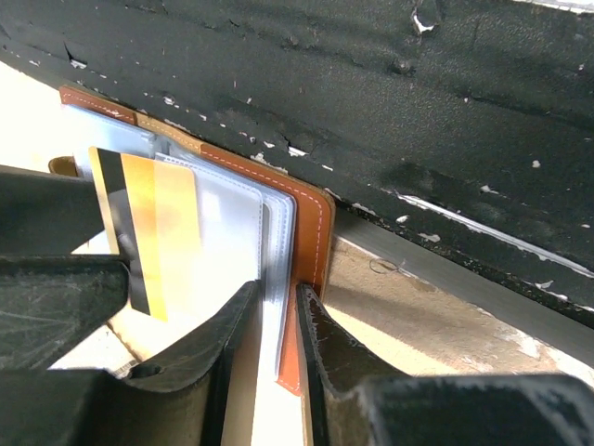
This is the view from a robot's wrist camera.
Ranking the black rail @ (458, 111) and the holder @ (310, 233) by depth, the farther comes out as the holder.
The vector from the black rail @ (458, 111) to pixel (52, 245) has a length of 175 mm.
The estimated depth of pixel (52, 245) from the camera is 180 mm.
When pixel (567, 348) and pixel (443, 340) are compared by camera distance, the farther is pixel (443, 340).
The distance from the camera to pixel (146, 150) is 163 mm.
